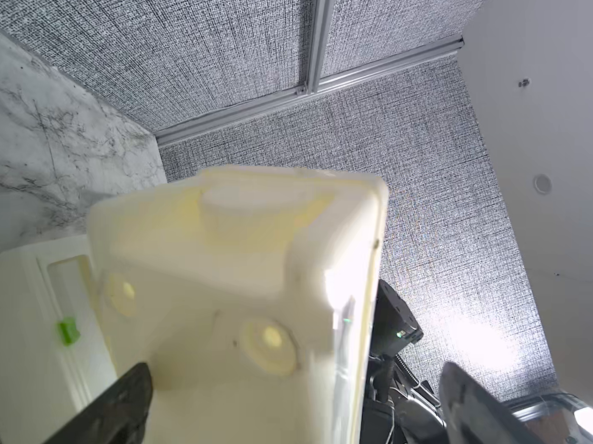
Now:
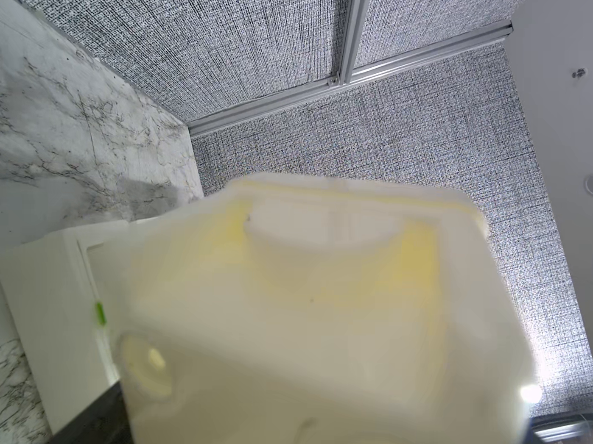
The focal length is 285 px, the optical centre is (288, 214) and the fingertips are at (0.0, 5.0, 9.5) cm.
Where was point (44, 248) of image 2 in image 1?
out of view
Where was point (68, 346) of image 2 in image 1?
[28, 370]
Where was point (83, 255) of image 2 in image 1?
[44, 273]
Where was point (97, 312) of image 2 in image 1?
[60, 332]
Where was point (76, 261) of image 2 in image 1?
[35, 280]
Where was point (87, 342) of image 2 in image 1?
[49, 364]
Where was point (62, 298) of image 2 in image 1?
[20, 319]
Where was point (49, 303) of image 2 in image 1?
[5, 325]
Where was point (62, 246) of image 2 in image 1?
[20, 264]
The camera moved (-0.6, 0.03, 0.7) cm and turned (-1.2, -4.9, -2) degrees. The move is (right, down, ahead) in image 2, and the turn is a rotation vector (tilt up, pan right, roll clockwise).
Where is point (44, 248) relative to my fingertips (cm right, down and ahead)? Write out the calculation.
In image 1: out of view, so can't triangulate
Depth ≈ 24.2 cm
Right of the camera ≈ -20.8 cm
Down from the camera ≈ 2.6 cm
From the fingertips = (right, down, depth) − fingertips = (-20.8, 2.6, 24.2) − (0.0, 5.0, 9.5) = (-20.8, -2.4, 14.7) cm
Between the fingers? no
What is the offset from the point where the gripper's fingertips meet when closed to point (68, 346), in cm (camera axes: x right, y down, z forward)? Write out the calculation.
In image 1: (28, 370)
Lens distortion: small
Without the rotation = (28, 370) rotated by (1.2, 4.9, 2) degrees = (67, 344)
Shift in y = 344 − 346 = -2 px, too small to triangulate
Depth ≈ 24.9 cm
Right of the camera ≈ -19.3 cm
Down from the camera ≈ 10.8 cm
From the fingertips = (right, down, depth) − fingertips = (-19.3, 10.8, 24.9) − (0.0, 5.0, 9.5) = (-19.3, 5.8, 15.4) cm
Between the fingers? no
